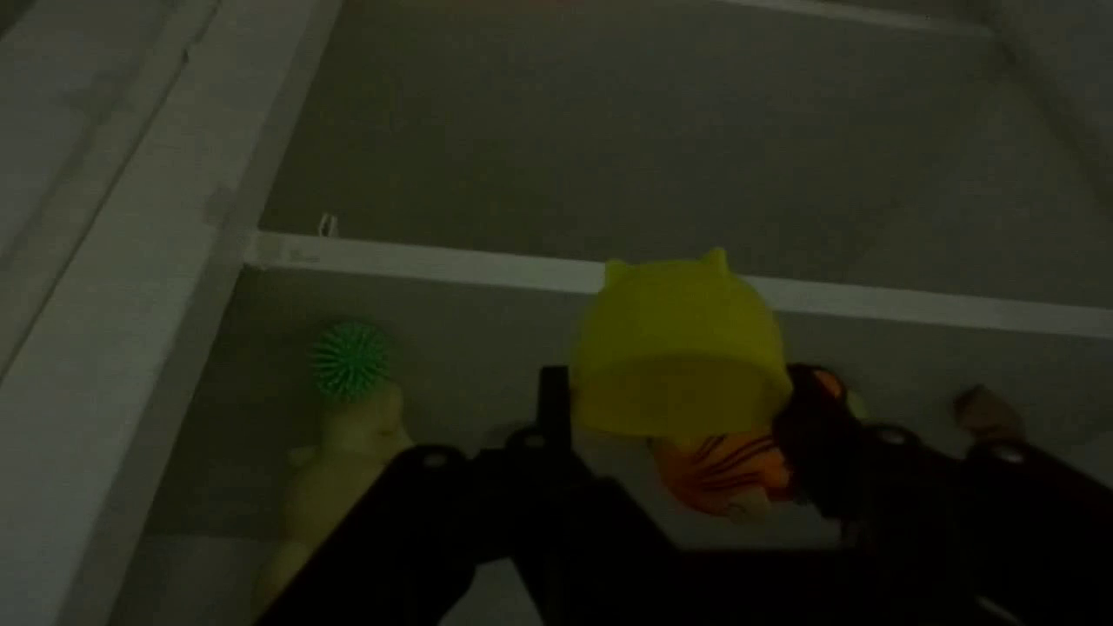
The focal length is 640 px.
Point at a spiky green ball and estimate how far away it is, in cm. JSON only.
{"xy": [349, 349], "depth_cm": 29.7}
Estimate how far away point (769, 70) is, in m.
0.522
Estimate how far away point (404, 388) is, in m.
0.358
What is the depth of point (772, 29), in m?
0.497
